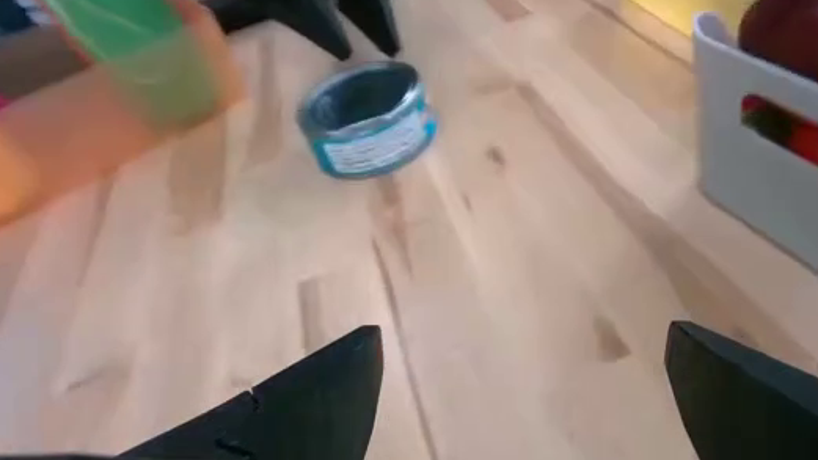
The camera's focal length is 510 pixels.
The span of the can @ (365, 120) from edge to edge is 0.075 m.
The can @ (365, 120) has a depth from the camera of 0.307 m.
